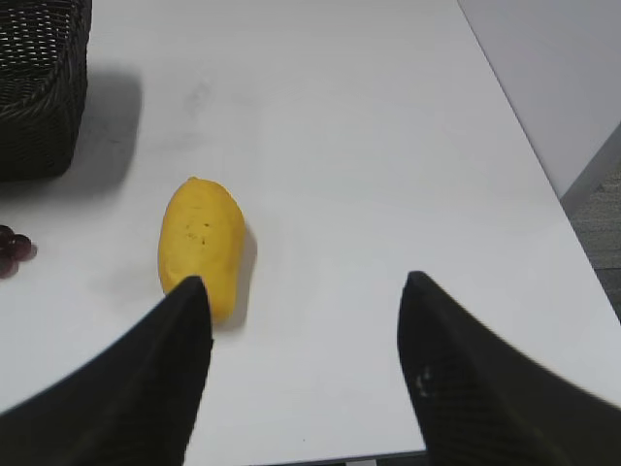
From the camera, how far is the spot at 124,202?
Estimated at 41.0 cm.
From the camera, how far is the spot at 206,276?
Estimated at 31.7 cm.
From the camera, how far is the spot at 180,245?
Estimated at 32.5 cm.
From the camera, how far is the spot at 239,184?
Estimated at 42.5 cm.
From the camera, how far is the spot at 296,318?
Estimated at 35.1 cm.
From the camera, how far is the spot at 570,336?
Estimated at 34.8 cm.
